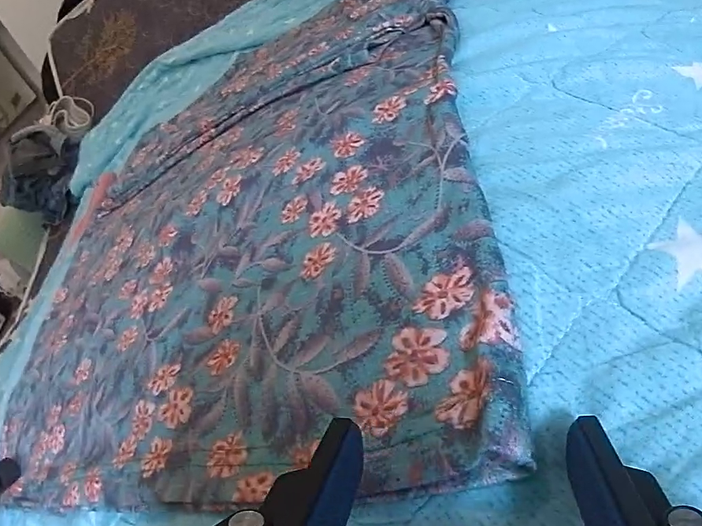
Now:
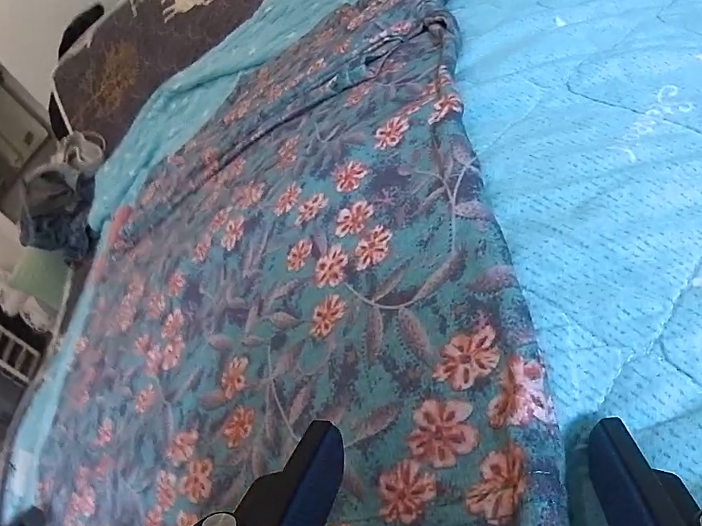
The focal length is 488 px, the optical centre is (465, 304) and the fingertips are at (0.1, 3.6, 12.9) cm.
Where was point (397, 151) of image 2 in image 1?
[393, 125]
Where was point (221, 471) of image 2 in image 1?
[202, 396]
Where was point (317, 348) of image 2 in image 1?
[306, 287]
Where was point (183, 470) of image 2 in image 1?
[164, 398]
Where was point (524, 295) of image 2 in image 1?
[499, 245]
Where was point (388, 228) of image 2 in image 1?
[380, 189]
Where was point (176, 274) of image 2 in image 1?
[168, 226]
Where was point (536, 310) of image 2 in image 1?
[508, 259]
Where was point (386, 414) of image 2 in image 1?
[367, 340]
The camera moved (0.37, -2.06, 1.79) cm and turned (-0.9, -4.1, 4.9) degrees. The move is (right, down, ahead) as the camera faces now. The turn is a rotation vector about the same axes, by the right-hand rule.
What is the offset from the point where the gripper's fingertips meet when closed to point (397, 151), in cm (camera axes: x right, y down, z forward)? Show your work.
In image 1: (393, 125)
Lens distortion: too large to triangulate
Depth by eye ≈ 21.2 cm
Right of the camera ≈ -3.1 cm
Down from the camera ≈ -6.9 cm
From the fingertips = (right, down, depth) − fingertips = (-3.1, -6.9, 21.2) − (0.1, 3.6, 12.9) = (-3.2, -10.5, 8.3) cm
Between the fingers? no
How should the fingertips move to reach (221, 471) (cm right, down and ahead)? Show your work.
In image 1: (202, 396)
Lens distortion: too large to triangulate
Depth by eye ≈ 16.1 cm
Right of the camera ≈ -9.3 cm
Down from the camera ≈ 6.3 cm
From the fingertips = (right, down, depth) − fingertips = (-9.3, 6.3, 16.1) − (0.1, 3.6, 12.9) = (-9.4, 2.7, 3.2) cm
Between the fingers? no
